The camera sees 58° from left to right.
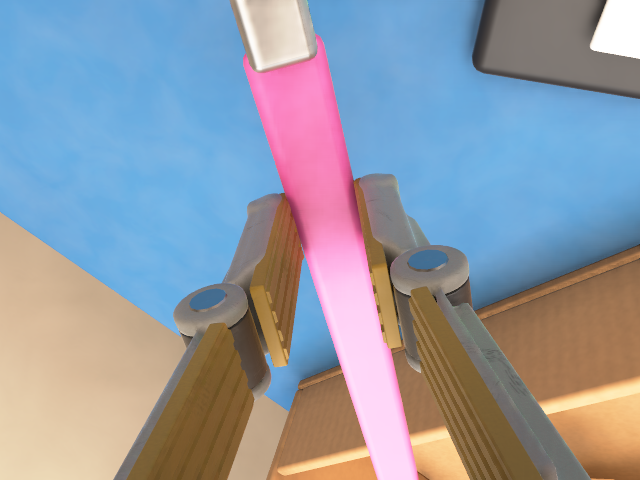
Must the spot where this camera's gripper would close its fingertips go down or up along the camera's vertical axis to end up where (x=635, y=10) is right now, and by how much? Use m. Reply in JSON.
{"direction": "up", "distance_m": 0.100}

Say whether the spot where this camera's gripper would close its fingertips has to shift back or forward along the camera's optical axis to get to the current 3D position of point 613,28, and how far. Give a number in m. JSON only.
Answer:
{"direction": "forward", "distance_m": 0.082}

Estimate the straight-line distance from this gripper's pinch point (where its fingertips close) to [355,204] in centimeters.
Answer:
1.9

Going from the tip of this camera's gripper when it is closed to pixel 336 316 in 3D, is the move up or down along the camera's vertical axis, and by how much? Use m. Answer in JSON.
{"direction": "down", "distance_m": 0.028}

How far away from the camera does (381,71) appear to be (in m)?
0.33

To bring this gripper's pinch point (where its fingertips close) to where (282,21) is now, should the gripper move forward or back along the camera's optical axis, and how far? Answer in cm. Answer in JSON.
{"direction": "back", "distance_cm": 3.4}

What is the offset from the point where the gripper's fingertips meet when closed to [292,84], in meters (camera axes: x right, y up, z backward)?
(-0.010, 0.042, 0.019)

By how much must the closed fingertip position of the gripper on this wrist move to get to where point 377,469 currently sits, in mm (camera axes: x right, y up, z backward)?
(28, -118, -126)

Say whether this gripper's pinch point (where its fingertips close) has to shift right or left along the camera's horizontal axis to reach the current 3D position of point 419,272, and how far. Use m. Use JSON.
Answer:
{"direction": "right", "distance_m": 0.019}

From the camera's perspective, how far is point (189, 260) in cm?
50.7

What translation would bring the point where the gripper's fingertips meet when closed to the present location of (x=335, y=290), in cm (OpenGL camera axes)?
(0.3, -1.7, -3.4)

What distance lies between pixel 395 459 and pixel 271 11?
0.768ft

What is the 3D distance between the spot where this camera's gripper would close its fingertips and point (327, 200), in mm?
15

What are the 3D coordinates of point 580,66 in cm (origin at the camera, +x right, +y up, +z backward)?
(12.8, 8.5, -28.2)

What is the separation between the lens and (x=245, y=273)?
0.14 m

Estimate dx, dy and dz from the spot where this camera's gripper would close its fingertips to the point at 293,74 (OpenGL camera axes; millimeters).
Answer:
(-9, 45, 21)

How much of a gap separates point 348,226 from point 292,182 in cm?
2.6

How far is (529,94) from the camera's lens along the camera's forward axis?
0.32 metres

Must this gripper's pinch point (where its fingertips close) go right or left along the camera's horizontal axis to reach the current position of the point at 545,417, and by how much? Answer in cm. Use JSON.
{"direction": "right", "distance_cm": 3.3}
